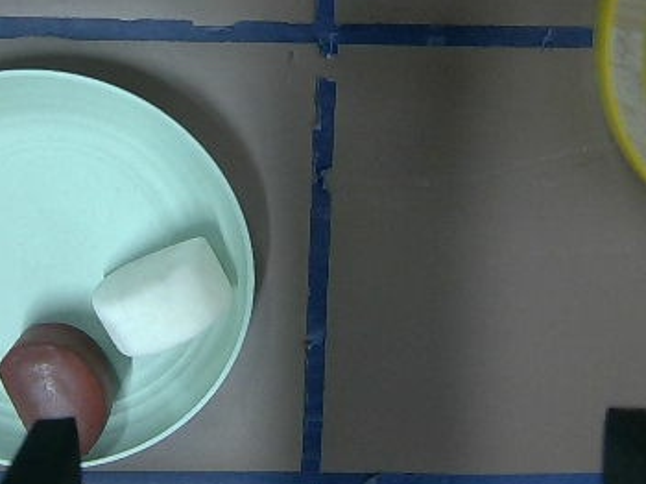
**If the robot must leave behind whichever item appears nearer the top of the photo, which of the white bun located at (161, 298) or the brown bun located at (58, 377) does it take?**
The brown bun

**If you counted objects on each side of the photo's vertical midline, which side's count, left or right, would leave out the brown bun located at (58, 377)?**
Right

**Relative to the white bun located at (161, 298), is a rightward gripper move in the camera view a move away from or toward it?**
Away from

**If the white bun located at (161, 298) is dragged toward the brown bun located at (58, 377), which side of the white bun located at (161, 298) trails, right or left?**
Right

